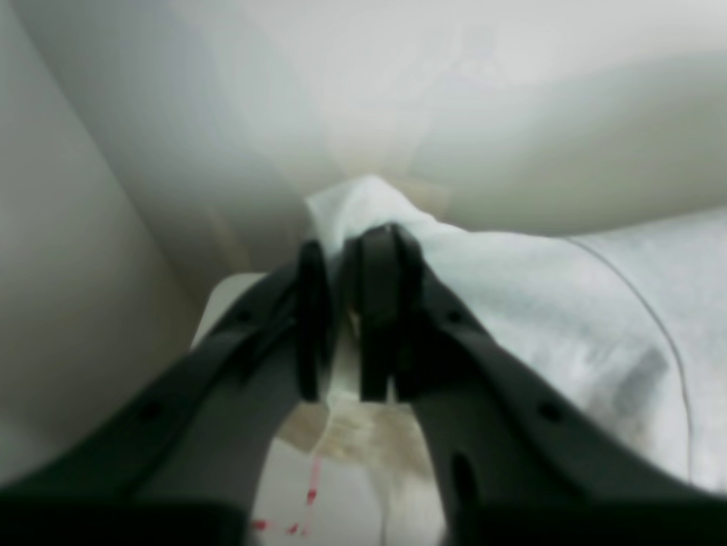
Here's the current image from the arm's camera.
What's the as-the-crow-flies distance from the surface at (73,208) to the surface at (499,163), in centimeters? 71.6 centimeters
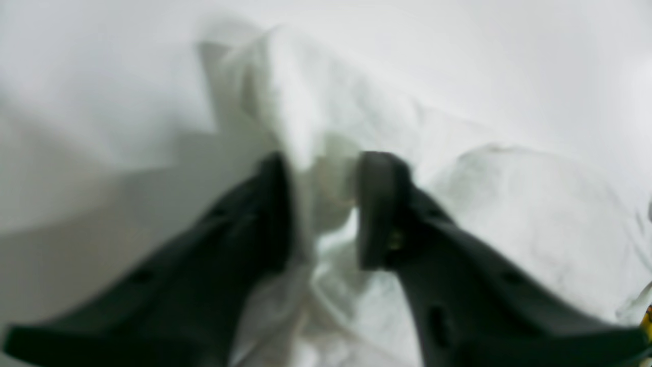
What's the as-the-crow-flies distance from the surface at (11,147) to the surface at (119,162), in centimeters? 2.8 centimeters
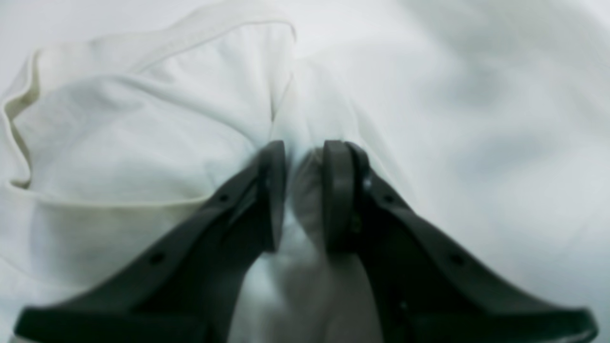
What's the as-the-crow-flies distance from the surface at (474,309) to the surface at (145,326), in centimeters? 5.9 centimeters
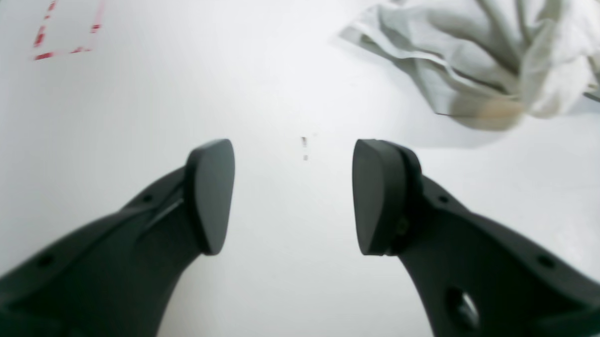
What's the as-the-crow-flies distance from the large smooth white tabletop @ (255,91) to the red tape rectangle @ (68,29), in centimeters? 27.4 centimeters
